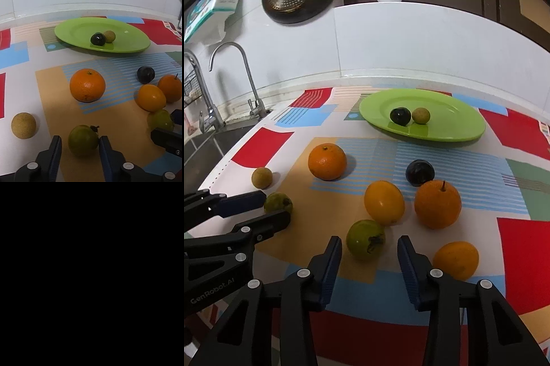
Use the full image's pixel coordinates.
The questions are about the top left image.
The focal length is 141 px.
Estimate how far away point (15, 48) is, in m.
0.26
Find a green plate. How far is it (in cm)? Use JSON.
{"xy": [127, 44], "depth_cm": 26.3}
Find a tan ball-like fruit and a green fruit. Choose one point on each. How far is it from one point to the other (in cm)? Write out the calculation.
Tan ball-like fruit: at (23, 124), depth ≈ 12.3 cm
Green fruit: at (82, 140), depth ≈ 11.1 cm
Offset across the image ≈ 5.6 cm
Depth offset = 12.3 − 11.1 = 1.2 cm
Straight-line distance = √(offset across the image² + depth offset²) = √(5.6² + 1.2²) = 5.7 cm
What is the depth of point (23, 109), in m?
0.16
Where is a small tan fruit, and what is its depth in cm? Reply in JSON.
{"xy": [109, 36], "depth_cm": 25.5}
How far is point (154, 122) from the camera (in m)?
0.14
